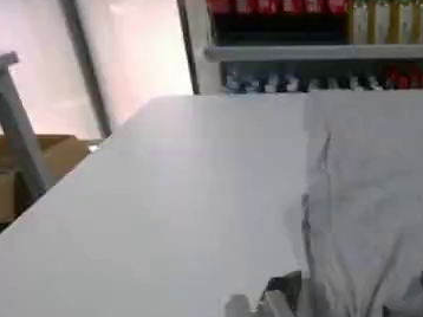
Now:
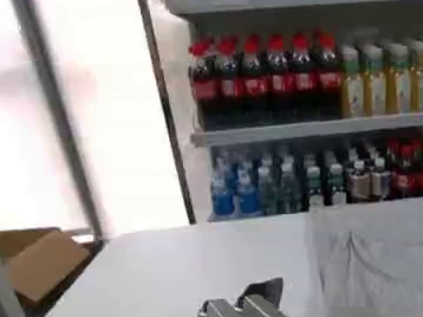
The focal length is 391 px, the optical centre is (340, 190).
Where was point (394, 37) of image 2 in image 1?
out of view
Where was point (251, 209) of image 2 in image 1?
hidden
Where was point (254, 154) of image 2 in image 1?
[262, 74]
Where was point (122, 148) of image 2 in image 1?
[135, 63]
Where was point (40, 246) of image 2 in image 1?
[54, 152]
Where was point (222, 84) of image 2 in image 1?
[236, 1]
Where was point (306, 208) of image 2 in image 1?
hidden
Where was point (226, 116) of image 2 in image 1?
[237, 33]
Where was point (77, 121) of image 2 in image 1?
[92, 32]
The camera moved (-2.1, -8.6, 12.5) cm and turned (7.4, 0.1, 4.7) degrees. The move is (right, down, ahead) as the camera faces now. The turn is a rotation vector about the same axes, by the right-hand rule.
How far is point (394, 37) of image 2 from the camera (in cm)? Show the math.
In image 1: out of view, so can't triangulate
Depth by eye ~ 145.8 cm
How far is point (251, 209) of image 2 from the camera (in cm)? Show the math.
In image 1: hidden, so can't triangulate
Depth by eye ~ 121.8 cm
